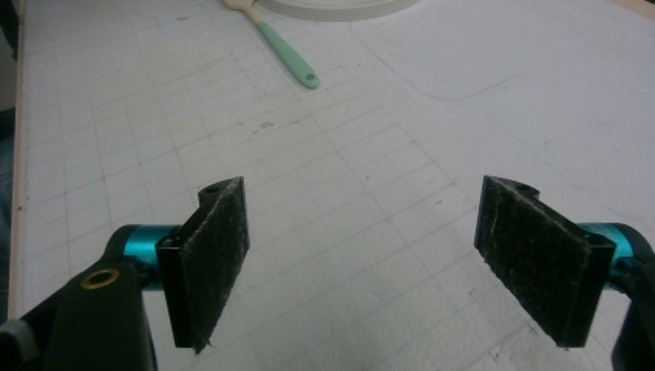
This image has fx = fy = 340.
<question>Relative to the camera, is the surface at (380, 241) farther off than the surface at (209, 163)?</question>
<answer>No.</answer>
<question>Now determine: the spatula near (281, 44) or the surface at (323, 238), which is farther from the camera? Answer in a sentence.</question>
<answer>The more distant is the spatula near (281, 44).</answer>
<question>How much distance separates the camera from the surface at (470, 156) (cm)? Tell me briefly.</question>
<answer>Roughly 21.1 cm from the viewpoint.</answer>
